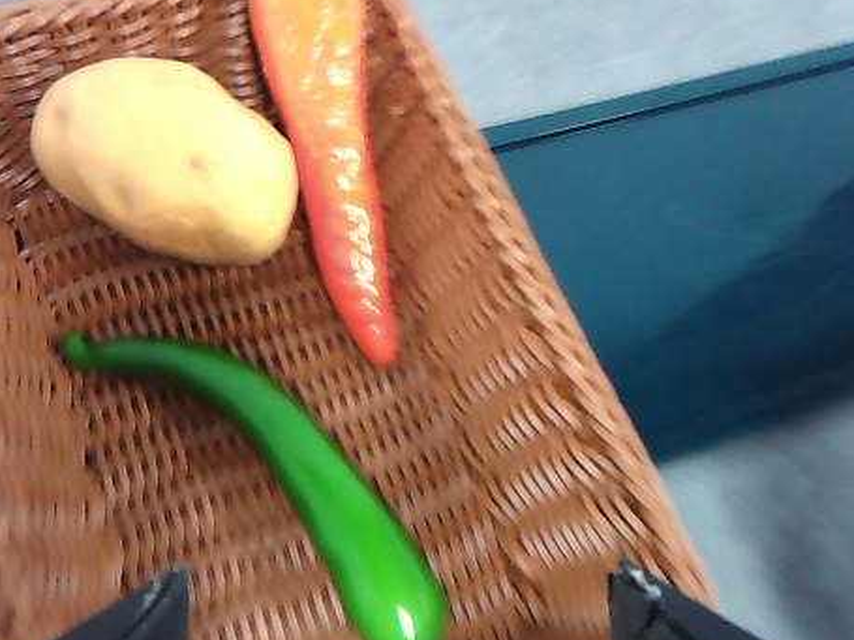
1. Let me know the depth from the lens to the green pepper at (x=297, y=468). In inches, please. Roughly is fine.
About 11 inches.
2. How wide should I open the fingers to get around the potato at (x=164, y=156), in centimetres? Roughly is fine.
About 6 centimetres.
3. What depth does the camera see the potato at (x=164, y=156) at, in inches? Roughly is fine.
About 11 inches.
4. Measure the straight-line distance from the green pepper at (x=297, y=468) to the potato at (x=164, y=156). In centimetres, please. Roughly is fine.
About 11 centimetres.
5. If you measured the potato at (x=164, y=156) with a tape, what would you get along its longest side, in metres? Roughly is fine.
About 0.09 metres.
